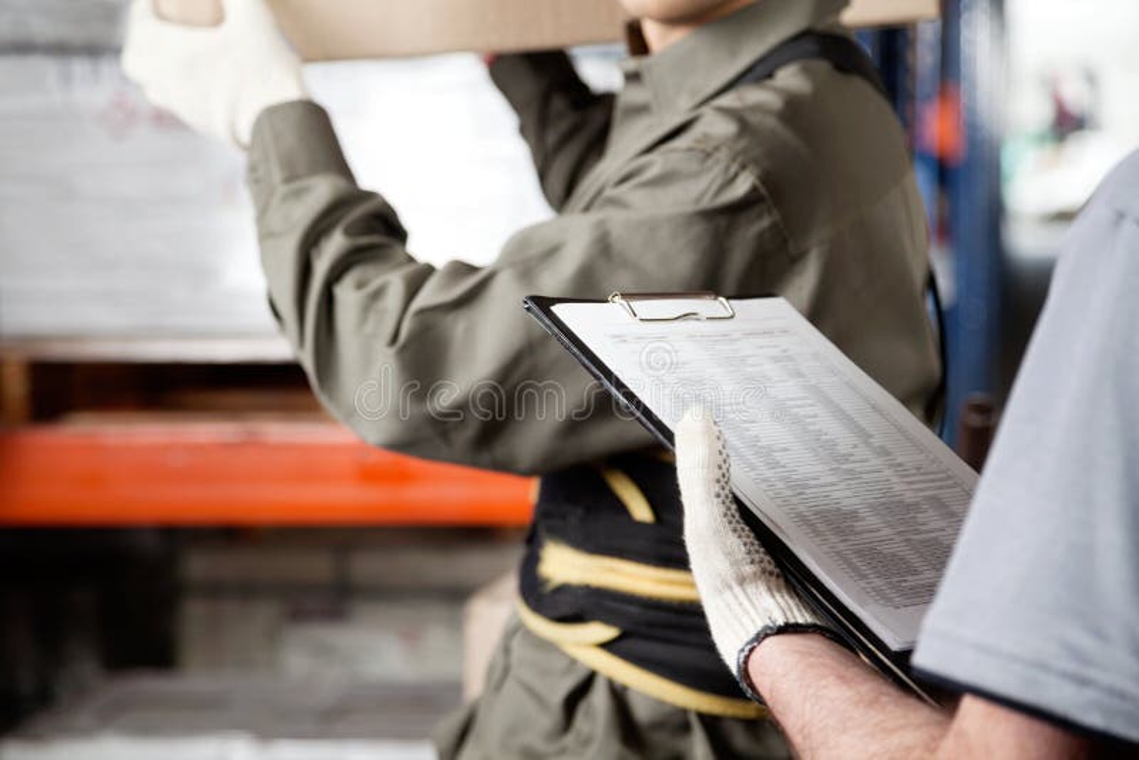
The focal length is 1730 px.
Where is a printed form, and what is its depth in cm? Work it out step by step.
Pixel: (802, 446)
Edge pixels: (563, 303), (941, 568)
Span in the image = √((941 - 563)² + (568 - 303)²) = 462 px
Actual span ≈ 27.0 cm
Distance = focal length · actual span / span in the image = 1730 · 27.0 / 462 = 101.1 cm
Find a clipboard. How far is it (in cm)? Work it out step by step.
Pixel: (662, 433)
Edge pixels: (591, 299), (930, 703)
Span in the image = √((930 - 591)² + (703 - 299)²) = 527 px
Actual span ≈ 28.7 cm
Distance = focal length · actual span / span in the image = 1730 · 28.7 / 527 = 94.2 cm
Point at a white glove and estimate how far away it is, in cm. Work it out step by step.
Pixel: (731, 554)
Edge pixels: (685, 414), (756, 699)
Span in the image = √((756 - 685)² + (699 - 414)²) = 294 px
Actual span ≈ 16.0 cm
Distance = focal length · actual span / span in the image = 1730 · 16.0 / 294 = 94.1 cm
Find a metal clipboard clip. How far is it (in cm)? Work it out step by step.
Pixel: (674, 296)
Edge pixels: (610, 302), (735, 310)
Span in the image = √((735 - 610)² + (310 - 302)²) = 125 px
Actual span ≈ 7.5 cm
Distance = focal length · actual span / span in the image = 1730 · 7.5 / 125 = 103.8 cm
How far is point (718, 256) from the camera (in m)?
1.195
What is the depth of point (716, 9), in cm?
136.1
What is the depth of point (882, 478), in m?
1.019
